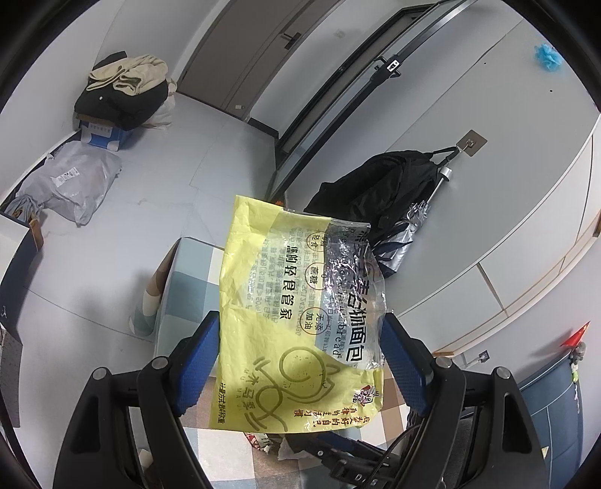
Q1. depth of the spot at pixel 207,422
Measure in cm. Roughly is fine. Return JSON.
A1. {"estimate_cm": 18}

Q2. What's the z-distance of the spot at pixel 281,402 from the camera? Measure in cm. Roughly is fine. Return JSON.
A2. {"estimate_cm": 10}

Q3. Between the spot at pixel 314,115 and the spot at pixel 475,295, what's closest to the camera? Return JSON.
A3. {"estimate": "spot at pixel 475,295"}

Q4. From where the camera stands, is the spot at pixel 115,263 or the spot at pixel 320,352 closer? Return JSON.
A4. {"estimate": "spot at pixel 320,352"}

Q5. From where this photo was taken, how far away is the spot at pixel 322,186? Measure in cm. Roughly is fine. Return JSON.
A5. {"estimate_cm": 76}

